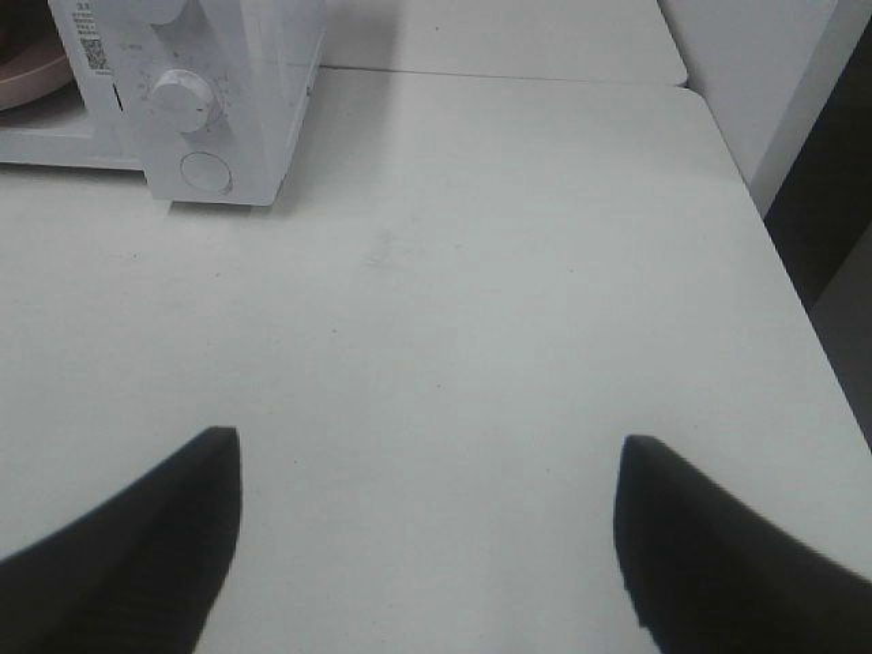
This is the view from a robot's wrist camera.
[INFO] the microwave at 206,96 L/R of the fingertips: Left
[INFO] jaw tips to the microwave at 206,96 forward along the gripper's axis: 36.7 centimeters
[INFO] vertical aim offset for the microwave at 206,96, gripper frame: 3.8 centimeters up
